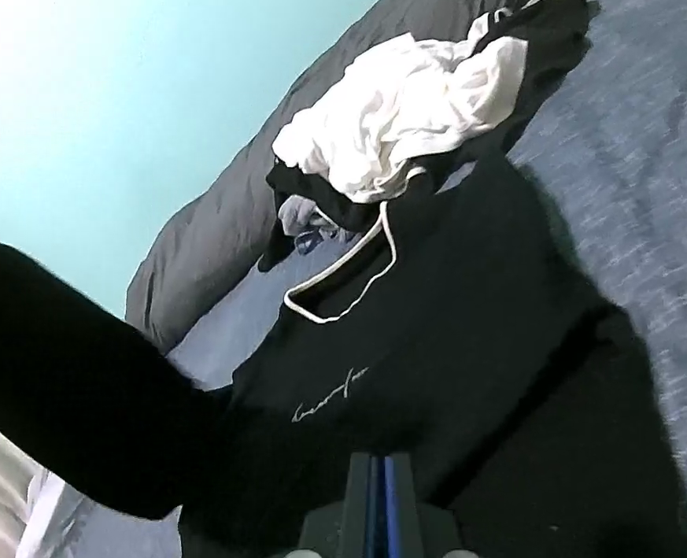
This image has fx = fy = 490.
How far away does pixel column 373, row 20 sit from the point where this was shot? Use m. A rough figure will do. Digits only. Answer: 0.89
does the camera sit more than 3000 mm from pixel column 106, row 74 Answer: No.
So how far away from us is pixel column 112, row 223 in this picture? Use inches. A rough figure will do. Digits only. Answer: 61
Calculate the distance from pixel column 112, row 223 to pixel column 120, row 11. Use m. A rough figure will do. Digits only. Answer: 0.74
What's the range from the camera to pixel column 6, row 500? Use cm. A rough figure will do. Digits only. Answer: 142
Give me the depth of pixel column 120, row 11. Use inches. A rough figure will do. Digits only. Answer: 44
